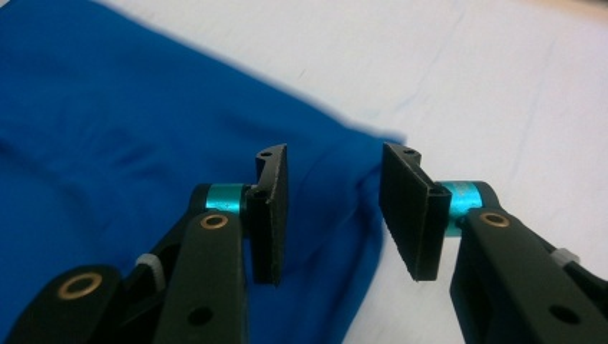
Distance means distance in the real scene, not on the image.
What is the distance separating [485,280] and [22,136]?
0.792 feet

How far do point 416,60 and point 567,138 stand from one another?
106mm

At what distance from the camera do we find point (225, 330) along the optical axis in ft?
0.15

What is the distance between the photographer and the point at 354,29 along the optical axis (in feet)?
0.81

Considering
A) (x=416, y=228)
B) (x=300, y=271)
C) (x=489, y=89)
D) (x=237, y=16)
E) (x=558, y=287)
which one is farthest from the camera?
(x=237, y=16)

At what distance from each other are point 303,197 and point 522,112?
6.11 inches

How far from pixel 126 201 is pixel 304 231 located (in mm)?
94

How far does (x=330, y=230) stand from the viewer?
0.490 ft

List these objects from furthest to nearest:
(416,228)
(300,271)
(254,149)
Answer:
1. (254,149)
2. (300,271)
3. (416,228)

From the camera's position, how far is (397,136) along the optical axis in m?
0.19

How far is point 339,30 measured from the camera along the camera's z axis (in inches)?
9.65

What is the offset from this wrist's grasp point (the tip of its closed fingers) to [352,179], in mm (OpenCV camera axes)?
(17, -2, 52)

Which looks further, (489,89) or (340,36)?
(340,36)

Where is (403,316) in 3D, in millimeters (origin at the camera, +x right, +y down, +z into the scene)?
(44, 63, 135)

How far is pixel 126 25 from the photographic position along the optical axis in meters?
0.24

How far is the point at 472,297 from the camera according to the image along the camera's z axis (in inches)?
2.70

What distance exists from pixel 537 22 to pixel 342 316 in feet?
0.92

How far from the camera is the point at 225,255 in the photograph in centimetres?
6.0

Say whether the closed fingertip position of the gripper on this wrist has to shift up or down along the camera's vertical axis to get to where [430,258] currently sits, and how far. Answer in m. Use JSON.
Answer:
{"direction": "down", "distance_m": 0.017}

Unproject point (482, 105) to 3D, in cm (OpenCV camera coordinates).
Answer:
(11.7, -4.3, 20.3)

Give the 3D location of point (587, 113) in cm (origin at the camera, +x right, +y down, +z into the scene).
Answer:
(18.3, -3.7, 20.0)

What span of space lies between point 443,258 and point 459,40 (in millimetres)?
179

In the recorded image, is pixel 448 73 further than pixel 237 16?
No

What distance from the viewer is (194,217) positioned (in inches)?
3.09

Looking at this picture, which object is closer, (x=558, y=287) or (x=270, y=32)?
(x=558, y=287)

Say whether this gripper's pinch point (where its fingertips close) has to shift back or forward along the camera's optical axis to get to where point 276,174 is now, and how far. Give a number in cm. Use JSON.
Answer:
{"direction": "back", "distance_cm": 2.2}

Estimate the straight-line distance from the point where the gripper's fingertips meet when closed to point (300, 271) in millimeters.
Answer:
45
